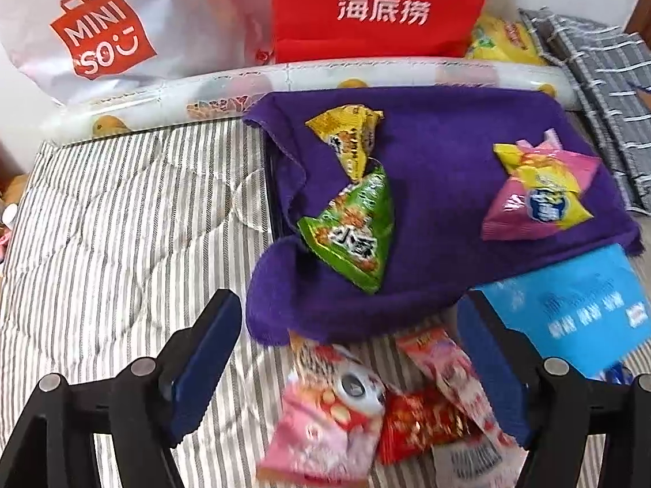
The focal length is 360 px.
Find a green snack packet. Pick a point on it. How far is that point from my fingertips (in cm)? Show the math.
Where the fingertips would meet: pixel (348, 295), depth ~ 13.1 cm
Green snack packet: pixel (350, 235), depth ~ 23.4 cm
Forward = object depth - fingertip depth = 23.4 - 13.1 = 10.3 cm
Right of the fingertips ~ 0.1 cm
Down from the fingertips ~ -1.3 cm
Straight-line distance = sqrt(forward**2 + right**2 + down**2) = sqrt(10.3**2 + 0.1**2 + (-1.3)**2) = 10.4 cm
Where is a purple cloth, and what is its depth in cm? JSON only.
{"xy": [436, 133], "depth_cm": 34.6}
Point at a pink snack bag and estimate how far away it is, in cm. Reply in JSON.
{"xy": [328, 430], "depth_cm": 15.4}
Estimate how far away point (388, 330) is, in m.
0.23
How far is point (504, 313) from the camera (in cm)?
18.7
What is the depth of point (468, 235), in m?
0.28
